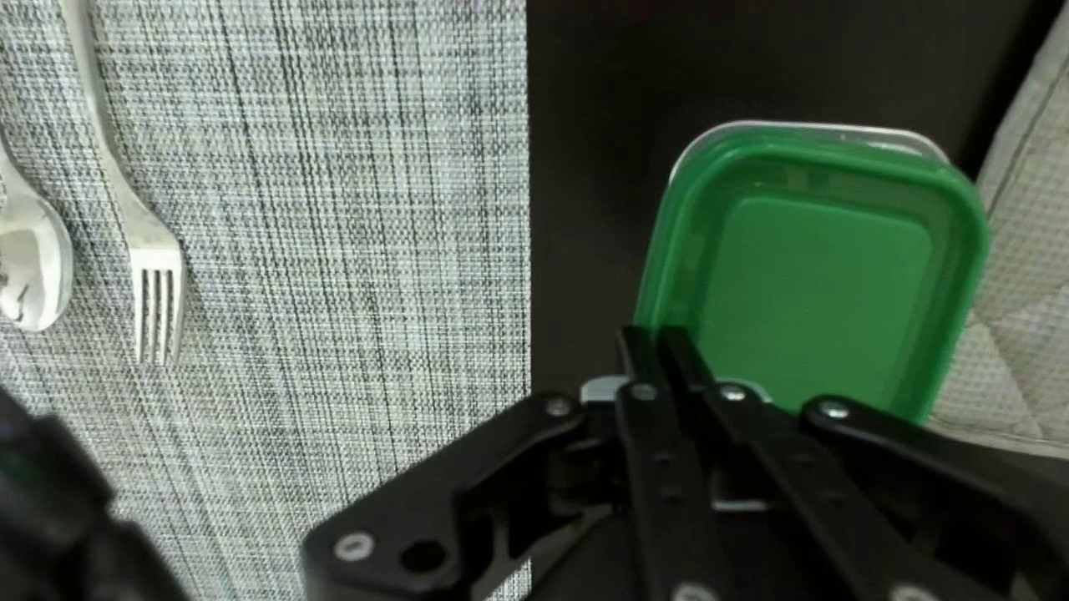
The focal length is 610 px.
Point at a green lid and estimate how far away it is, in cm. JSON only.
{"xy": [818, 244], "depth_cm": 16.1}
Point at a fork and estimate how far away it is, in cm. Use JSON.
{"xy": [157, 264], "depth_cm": 24.9}
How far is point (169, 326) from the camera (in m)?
0.255
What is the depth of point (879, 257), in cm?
16.2
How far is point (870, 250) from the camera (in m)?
0.162
